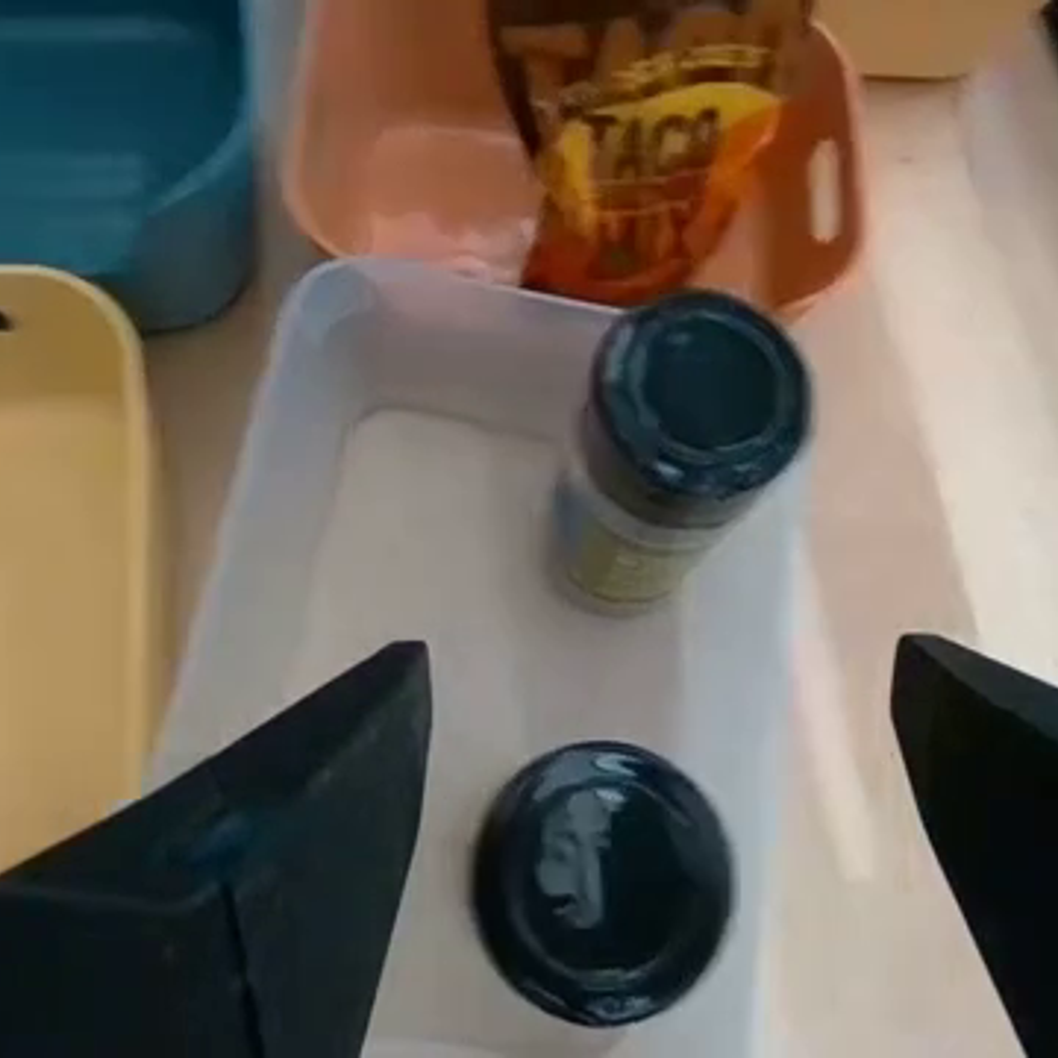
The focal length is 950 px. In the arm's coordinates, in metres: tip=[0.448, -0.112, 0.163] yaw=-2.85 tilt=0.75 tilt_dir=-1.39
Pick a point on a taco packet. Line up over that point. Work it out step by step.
Taco packet: at (674, 133)
Where the gripper would land: (593, 758)
Error right in the image ≈ 0.022 m
Error up in the image ≈ 0.149 m
Image right, in the arm's axes = (cos(yaw), sin(yaw)) = (cos(-2.85), sin(-2.85)) = (-0.958, -0.287)
Image up, in the arm's axes = (-sin(yaw), cos(yaw)) = (0.287, -0.958)
Move = error right × image right + error up × image up = 0.022 × (-0.958, -0.287) + 0.149 × (0.287, -0.958) = (0.022, -0.149) m
Goal = tip + move = (0.448, -0.112) + (0.022, -0.149) = (0.470, -0.261) m
Distance to move = √(0.022² + (-0.149)²) = 0.151 m
Already lined up (within 0.02 m)? 0.151 ≥ 0.02, so no
